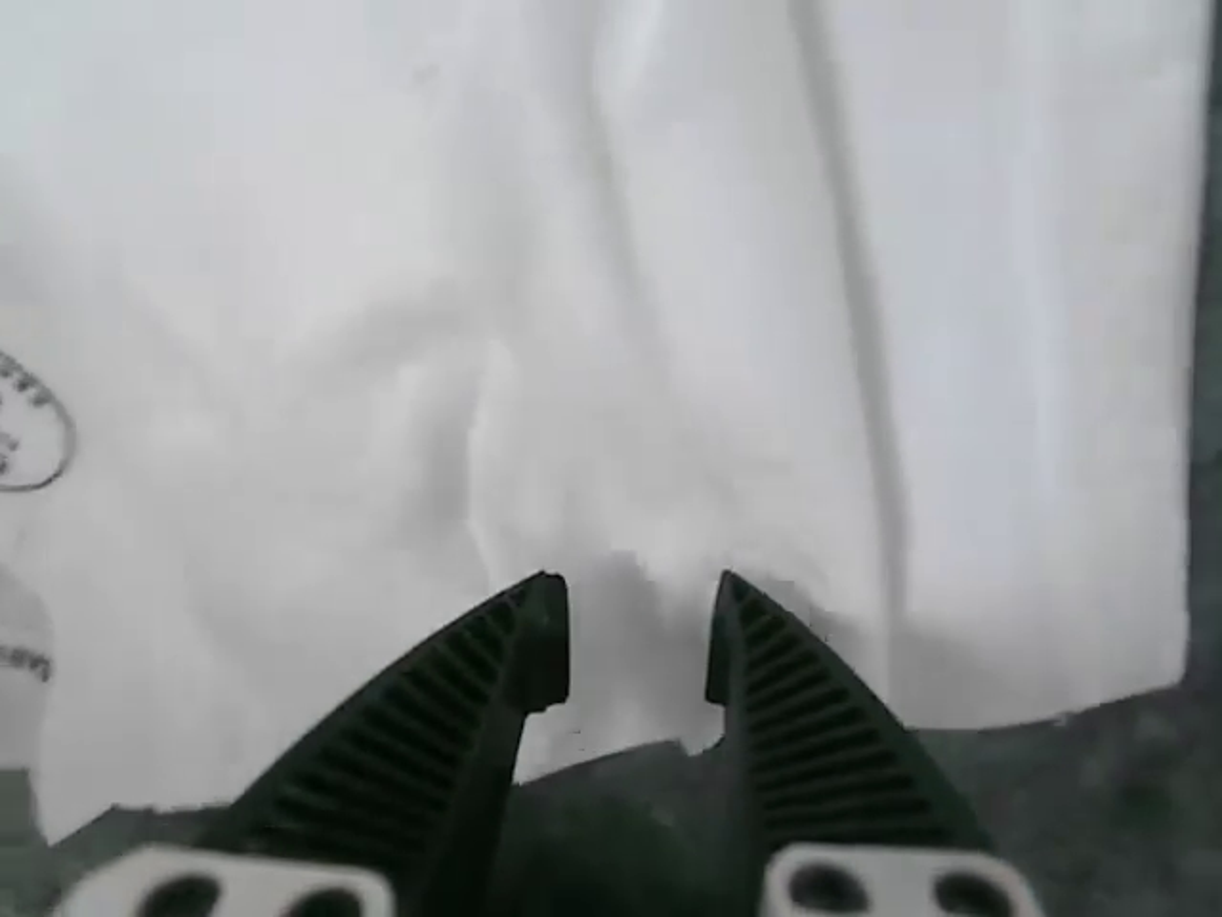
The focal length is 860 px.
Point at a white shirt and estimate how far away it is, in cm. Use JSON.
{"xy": [575, 287], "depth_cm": 11.9}
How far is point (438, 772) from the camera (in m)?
0.090
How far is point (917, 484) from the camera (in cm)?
12.3
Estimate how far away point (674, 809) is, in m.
0.159
